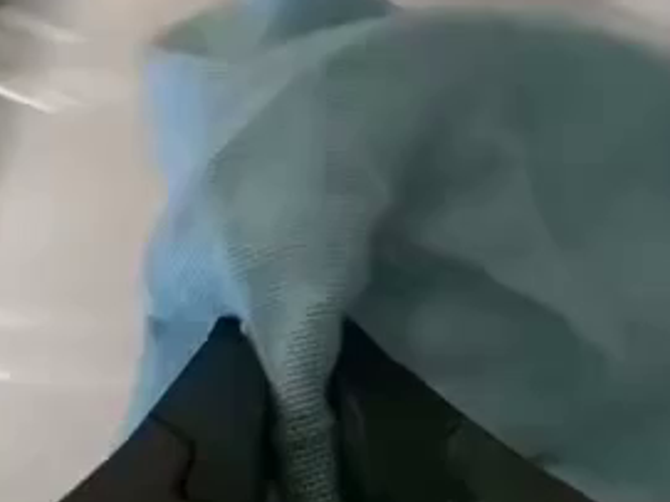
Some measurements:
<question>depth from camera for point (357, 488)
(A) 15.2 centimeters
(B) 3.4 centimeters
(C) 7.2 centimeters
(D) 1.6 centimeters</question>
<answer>(C) 7.2 centimeters</answer>
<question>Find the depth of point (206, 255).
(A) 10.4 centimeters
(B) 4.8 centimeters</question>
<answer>(A) 10.4 centimeters</answer>
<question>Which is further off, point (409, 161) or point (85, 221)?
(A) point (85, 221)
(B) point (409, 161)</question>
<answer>(A) point (85, 221)</answer>
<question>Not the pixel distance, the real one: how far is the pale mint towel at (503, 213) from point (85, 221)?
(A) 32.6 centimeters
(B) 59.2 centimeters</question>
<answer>(A) 32.6 centimeters</answer>
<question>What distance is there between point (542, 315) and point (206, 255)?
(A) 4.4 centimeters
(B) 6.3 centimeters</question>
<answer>(B) 6.3 centimeters</answer>
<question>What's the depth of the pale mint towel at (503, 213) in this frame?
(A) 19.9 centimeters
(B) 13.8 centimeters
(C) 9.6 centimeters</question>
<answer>(B) 13.8 centimeters</answer>
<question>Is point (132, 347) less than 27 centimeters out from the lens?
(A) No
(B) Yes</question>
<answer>(A) No</answer>
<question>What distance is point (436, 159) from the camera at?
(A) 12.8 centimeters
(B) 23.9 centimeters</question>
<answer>(A) 12.8 centimeters</answer>
